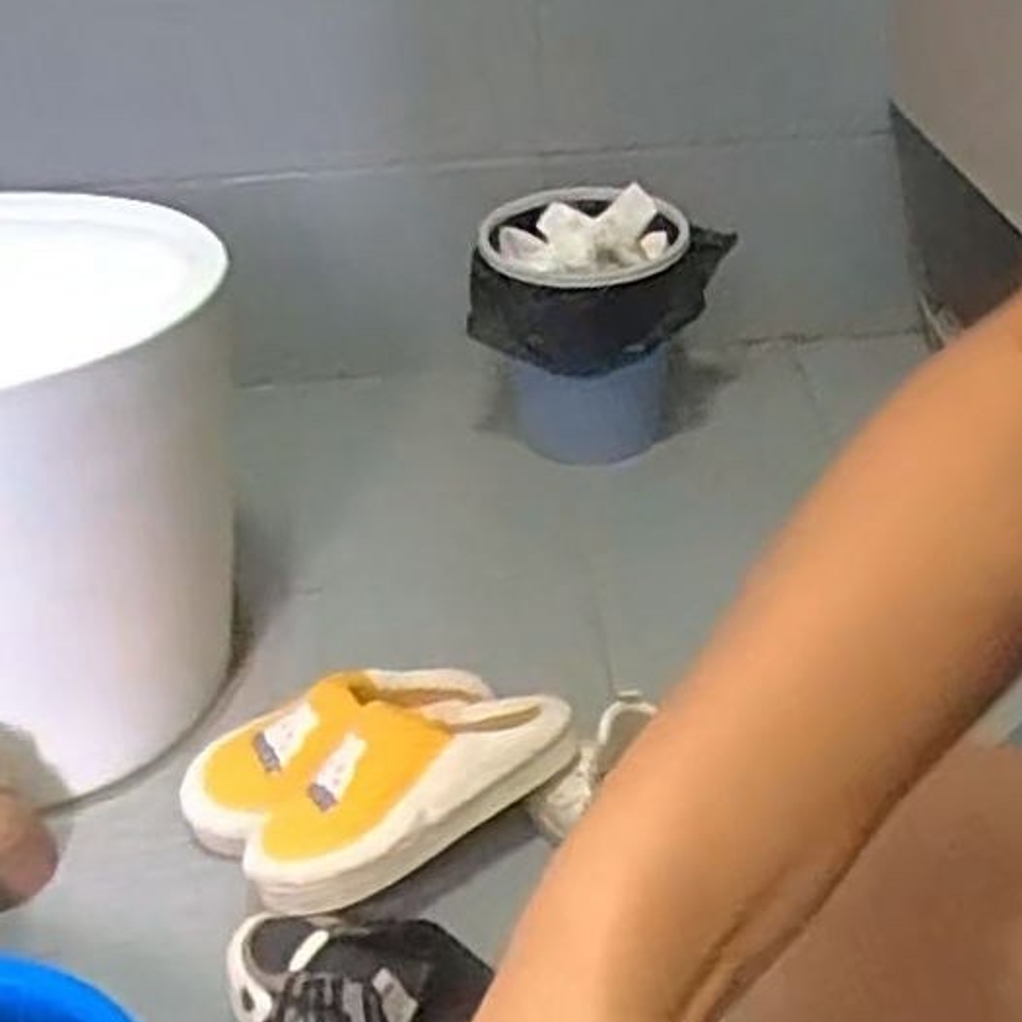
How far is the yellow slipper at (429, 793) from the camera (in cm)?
93.6
